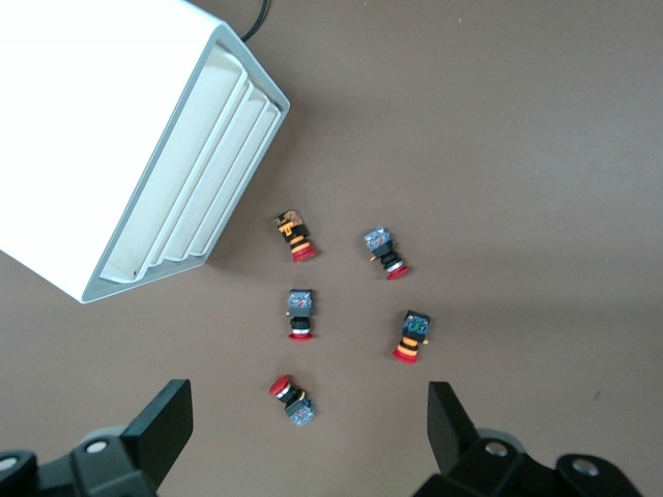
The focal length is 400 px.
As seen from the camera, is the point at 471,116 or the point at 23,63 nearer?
the point at 23,63

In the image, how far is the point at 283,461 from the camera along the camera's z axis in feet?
2.24

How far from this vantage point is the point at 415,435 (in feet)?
2.14

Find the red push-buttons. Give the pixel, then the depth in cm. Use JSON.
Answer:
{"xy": [301, 312], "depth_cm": 62.1}

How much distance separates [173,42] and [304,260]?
0.37 meters

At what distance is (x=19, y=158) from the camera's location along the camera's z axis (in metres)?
0.36

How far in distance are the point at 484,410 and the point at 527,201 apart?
0.34 metres

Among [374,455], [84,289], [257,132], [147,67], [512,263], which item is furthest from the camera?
[374,455]

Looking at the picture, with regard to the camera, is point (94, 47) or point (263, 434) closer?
point (94, 47)

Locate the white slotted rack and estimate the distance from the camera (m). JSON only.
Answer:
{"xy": [156, 176], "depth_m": 0.376}

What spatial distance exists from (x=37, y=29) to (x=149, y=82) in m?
0.11

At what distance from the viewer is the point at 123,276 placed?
415mm

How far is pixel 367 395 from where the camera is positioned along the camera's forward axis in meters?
0.65

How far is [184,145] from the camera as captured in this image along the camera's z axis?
38.2 cm

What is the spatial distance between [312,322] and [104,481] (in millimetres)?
560

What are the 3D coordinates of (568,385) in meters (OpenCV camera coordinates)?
(0.364, 0.207, 0.621)

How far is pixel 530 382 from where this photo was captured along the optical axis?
24.62 inches

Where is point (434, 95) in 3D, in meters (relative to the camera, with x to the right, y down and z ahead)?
(0.147, -0.232, 0.590)

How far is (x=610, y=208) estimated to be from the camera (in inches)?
23.02
